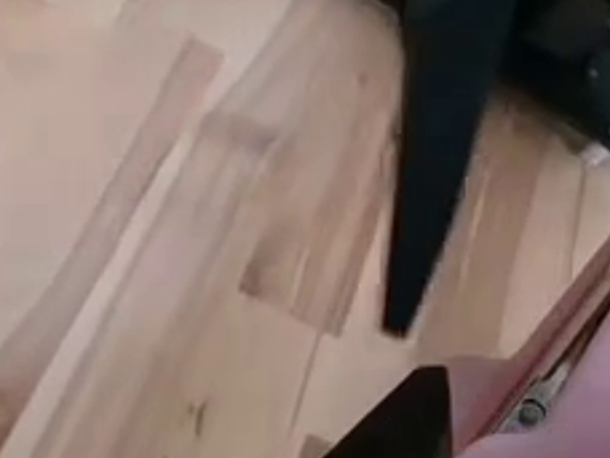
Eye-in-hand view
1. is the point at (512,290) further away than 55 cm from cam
no
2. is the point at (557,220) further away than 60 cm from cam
no
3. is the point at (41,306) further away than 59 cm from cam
no
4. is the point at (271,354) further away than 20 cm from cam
yes
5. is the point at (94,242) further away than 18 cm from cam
yes
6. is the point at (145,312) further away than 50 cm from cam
no
